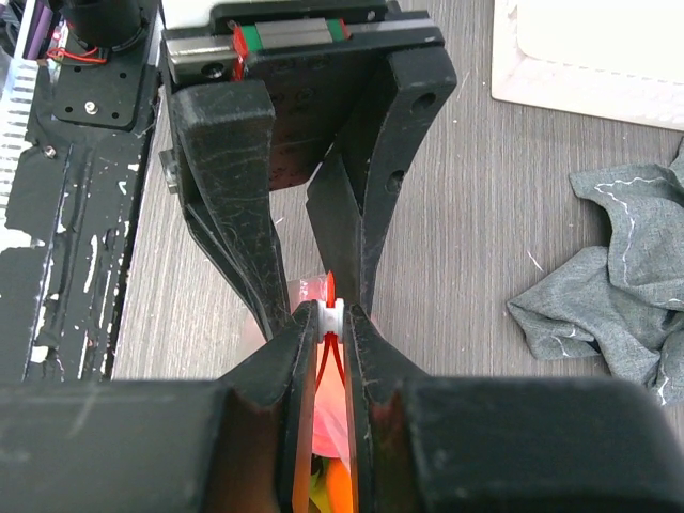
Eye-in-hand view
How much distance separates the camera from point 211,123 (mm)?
96 millimeters.
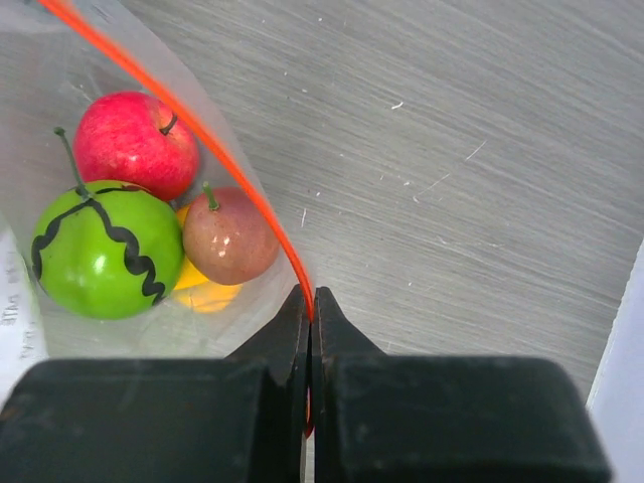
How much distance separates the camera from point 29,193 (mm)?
304 millimeters.
